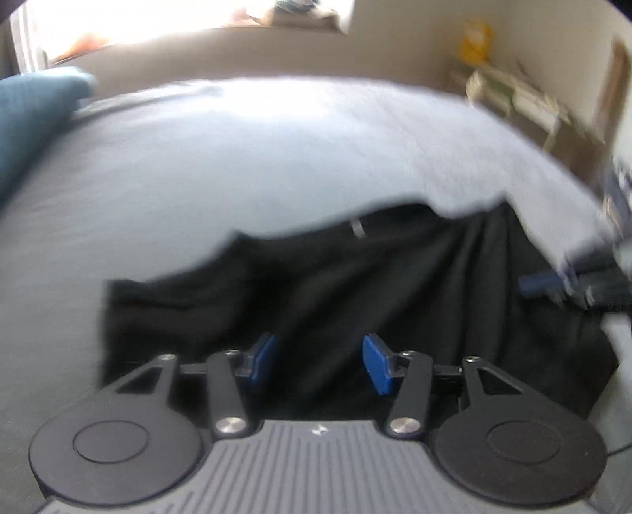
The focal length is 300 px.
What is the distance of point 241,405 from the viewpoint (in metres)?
0.070

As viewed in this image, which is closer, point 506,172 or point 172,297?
point 172,297

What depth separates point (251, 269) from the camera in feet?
0.694

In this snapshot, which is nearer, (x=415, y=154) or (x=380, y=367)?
(x=380, y=367)

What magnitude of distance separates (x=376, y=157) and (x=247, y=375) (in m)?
0.358

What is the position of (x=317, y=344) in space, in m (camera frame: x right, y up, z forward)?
(-0.004, -0.044, 0.185)

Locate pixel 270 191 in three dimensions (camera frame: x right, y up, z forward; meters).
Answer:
(-0.054, 0.084, 0.289)

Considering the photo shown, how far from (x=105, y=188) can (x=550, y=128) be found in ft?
5.299

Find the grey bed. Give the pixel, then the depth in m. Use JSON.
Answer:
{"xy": [277, 158], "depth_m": 0.334}

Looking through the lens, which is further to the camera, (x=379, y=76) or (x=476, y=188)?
(x=379, y=76)

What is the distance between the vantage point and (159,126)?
14.59 inches

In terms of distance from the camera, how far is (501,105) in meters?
1.161

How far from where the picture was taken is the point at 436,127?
0.534 meters

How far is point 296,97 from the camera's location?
20.18 inches

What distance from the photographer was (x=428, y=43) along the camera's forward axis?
1229 millimetres

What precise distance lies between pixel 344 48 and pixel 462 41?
739mm

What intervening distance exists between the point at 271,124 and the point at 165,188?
20.8cm

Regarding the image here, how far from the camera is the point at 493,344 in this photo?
18.9 cm
